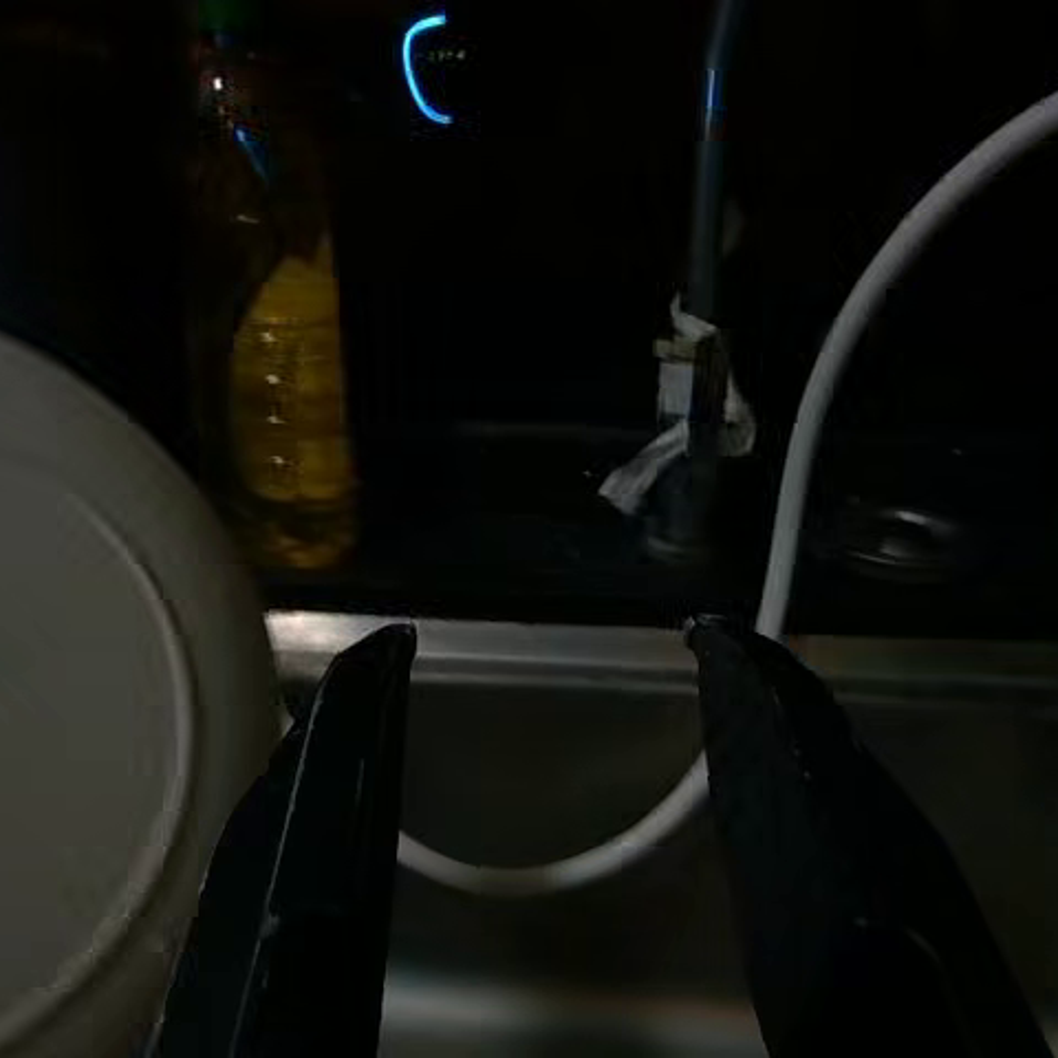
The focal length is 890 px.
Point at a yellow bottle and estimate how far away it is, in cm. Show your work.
Position in the image: (287, 358)
Endpoints: (276, 267), (303, 568)
Span in the image = sqrt((303 - 276)^2 + (568 - 267)^2) = 302 px
Physical span: about 15.0 cm
Depth = focal length * physical span / span in the image = 890 * 15.0 / 302 = 44.2 cm
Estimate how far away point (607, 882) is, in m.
0.427
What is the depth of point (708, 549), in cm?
44.0
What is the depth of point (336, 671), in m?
0.092
